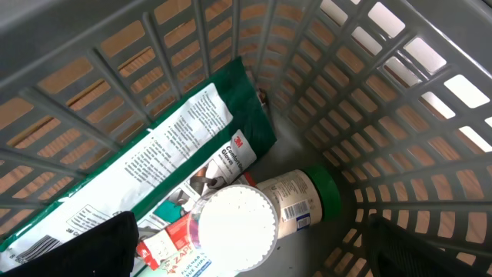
the green lid at x=321, y=179 forward distance from tips along the tool axis (inches): 7
sideways offset of the green lid at x=321, y=179 from fingertips (inches): 3 right
